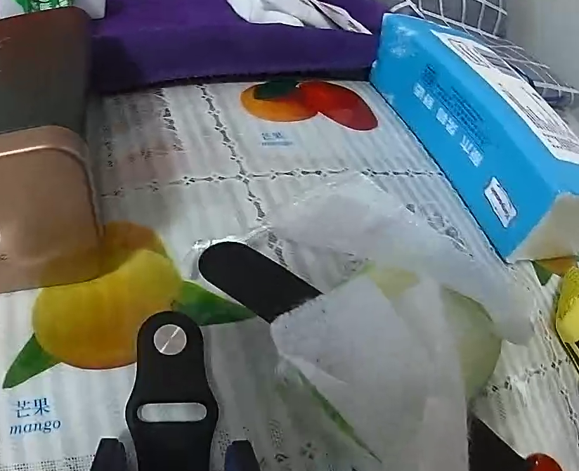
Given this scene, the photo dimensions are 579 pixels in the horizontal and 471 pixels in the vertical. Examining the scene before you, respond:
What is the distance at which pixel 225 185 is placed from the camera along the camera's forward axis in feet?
0.624

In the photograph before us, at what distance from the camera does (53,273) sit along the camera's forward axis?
0.134 meters

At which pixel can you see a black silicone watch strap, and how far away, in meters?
(171, 454), 0.108 meters

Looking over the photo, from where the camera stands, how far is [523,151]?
18.2 cm

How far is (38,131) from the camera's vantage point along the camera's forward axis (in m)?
0.101

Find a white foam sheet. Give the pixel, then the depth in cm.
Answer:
[384, 334], 11.3 cm

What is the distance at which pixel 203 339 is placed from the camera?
0.428 feet

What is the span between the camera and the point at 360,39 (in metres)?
0.266

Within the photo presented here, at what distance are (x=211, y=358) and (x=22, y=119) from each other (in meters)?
0.096

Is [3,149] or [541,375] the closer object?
[3,149]

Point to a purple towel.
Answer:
(217, 24)

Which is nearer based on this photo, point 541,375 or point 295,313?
point 295,313

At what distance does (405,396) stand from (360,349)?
0.018 m

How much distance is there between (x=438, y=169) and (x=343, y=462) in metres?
0.180

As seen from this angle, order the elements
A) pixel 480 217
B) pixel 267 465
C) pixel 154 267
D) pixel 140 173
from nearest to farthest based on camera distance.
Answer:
pixel 267 465 → pixel 154 267 → pixel 140 173 → pixel 480 217

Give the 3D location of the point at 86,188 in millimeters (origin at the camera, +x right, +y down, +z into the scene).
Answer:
(-57, -15, 114)

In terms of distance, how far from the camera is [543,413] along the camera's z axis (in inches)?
6.16

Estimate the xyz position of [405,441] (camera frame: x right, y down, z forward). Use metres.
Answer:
(0.034, 0.052, 0.104)

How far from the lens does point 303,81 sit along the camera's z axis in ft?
0.888

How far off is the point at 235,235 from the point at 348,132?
109mm

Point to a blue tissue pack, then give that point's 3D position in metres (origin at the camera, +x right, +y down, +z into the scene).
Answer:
(483,115), at (0.101, -0.065, 0.201)
